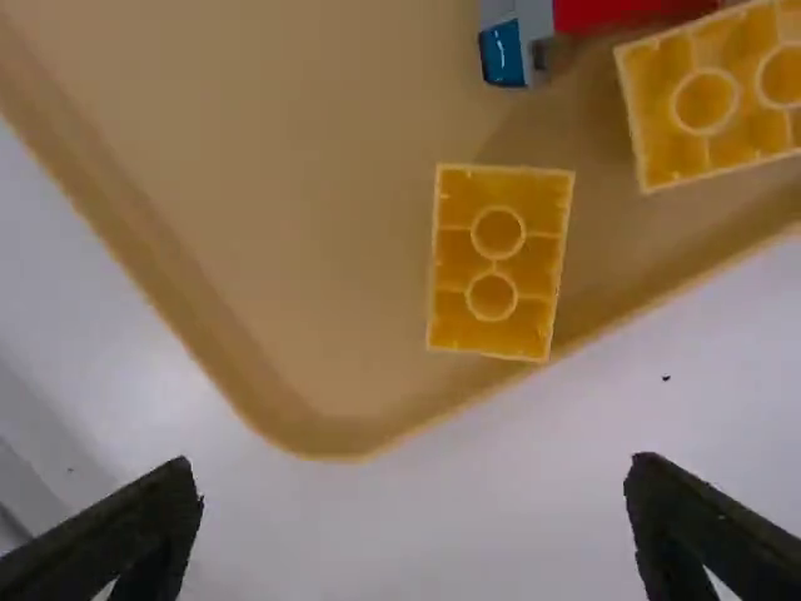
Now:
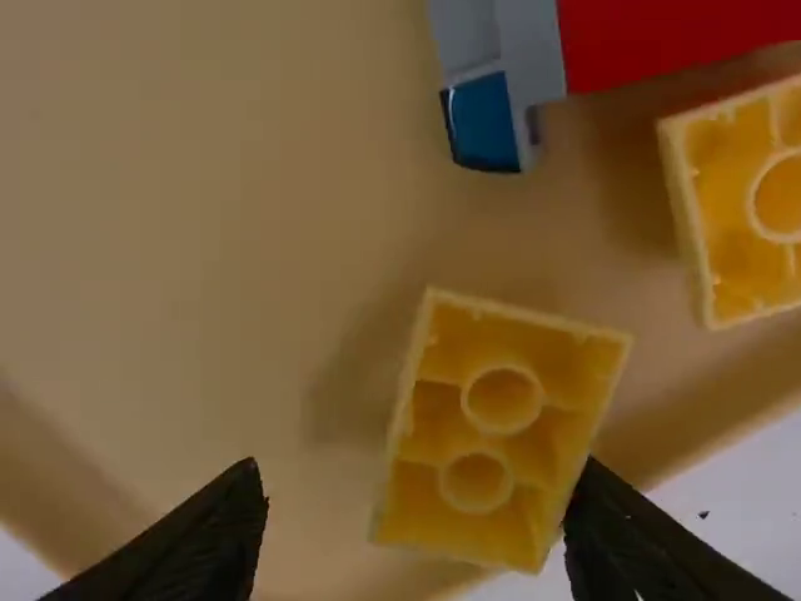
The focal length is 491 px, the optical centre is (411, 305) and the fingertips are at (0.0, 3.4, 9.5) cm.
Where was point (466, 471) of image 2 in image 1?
[481, 294]
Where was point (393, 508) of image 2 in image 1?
[439, 325]
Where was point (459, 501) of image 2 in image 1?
[483, 314]
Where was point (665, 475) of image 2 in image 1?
[629, 316]
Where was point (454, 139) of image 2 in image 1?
[485, 65]
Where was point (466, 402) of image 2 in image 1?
[475, 240]
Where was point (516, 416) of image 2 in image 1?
[511, 245]
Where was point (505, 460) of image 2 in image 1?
[508, 278]
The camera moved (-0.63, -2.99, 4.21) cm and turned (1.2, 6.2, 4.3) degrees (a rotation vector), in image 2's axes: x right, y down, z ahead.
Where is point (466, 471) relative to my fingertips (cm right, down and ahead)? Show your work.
Same point in image 1: (481, 294)
Lens distortion: small
Without the rotation = (481, 294) rotated by (-1.2, -6.2, -4.3) degrees = (427, 301)
Disparity in y = 301 - 471 = -170 px
Pixels from centre = 301 - 305 = -4 px
Depth = (focal length * move down - pixels from centre * move ahead) / disparity = (491 * (-2.99) - (-4) * 4.21) / (-170) = (-1468.09 - (-16.84)) / (-170) = -1451.25 / (-170) = 8.5 cm
Right of the camera = (x - centre x) * depth / focal length = (466 - 411) * 8.5 / 491 = 1.0 cm
Down from the camera = (y - centre y) * depth / focal length = (471 - 305) * 8.5 / 491 = 2.9 cm
From the fingertips = (right, down, depth) - fingertips = (1.0, 2.9, 8.5) - (0.0, 3.4, 9.5) = (1.0, -0.5, -1.0) cm
Between the fingers? yes
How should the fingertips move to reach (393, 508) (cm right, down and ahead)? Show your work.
Same point in image 1: (439, 325)
Lens distortion: small
Without the rotation = (439, 325) rotated by (-1.2, -6.2, -4.3) degrees = (388, 335)
Disparity in y = 335 - 508 = -173 px
Pixels from centre = 335 - 305 = 30 px
Depth = (focal length * move down - pixels from centre * move ahead) / disparity = (491 * (-2.99) - 30 * 4.21) / (-173) = (-1468.09 - 126.3) / (-173) = -1594.39 / (-173) = 9.2 cm
Right of the camera = (x - centre x) * depth / focal length = (393 - 411) * 9.2 / 491 = -0.3 cm
Down from the camera = (y - centre y) * depth / focal length = (508 - 305) * 9.2 / 491 = 3.8 cm
From the fingertips = (right, down, depth) - fingertips = (-0.3, 3.8, 9.2) - (0.0, 3.4, 9.5) = (-0.3, 0.4, -0.3) cm
Between the fingers? yes
